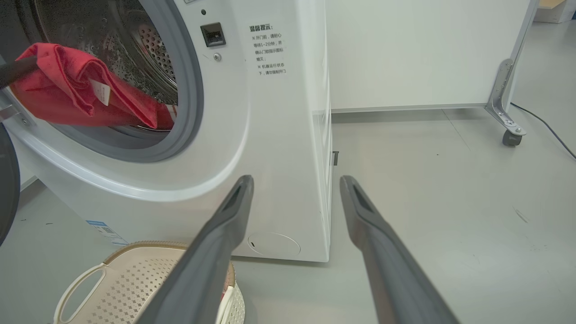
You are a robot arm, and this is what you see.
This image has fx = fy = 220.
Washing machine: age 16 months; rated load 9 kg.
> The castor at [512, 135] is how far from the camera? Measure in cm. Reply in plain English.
The estimated depth of the castor at [512, 135] from the camera is 63.2 cm.
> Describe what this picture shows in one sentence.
A gripper's two grey fingers point toward a white front-loading washing machine with red fabric hanging in its opening, and a cream-coloured laundry basket sits on the floor below.
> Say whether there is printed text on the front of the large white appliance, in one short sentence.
Yes, there is printed text on its front.
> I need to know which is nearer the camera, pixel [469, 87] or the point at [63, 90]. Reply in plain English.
Between the point at [63, 90] and pixel [469, 87], the nearer to the camera turns out to be the point at [63, 90].
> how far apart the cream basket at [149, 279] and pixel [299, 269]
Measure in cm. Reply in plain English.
Taking depth into account, the cream basket at [149, 279] and pixel [299, 269] are 31.1 cm apart.
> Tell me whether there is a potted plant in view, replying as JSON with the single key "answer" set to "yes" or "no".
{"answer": "no"}
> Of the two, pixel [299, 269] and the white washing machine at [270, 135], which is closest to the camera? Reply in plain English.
In this photo, of pixel [299, 269] and the white washing machine at [270, 135], the one closer to the camera is the white washing machine at [270, 135].
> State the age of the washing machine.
16 months
